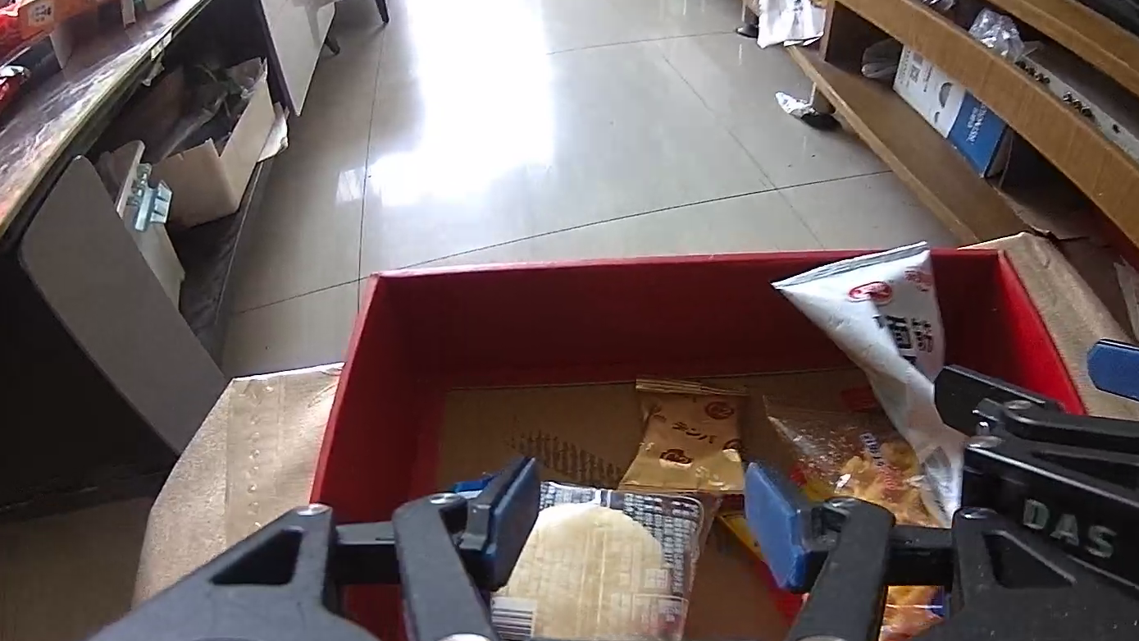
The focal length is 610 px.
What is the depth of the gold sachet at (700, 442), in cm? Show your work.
Actual size ≈ 3.9 cm
Edges: (642, 438), (741, 445)
Apparent size = sqrt((741 - 642)^2 + (445 - 438)^2) = 99 px
Depth = focal length * actual size / apparent size = 610 * 3.9 / 99 = 24.0 cm
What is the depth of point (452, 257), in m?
0.741
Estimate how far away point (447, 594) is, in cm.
7.2
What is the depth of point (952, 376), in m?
0.156
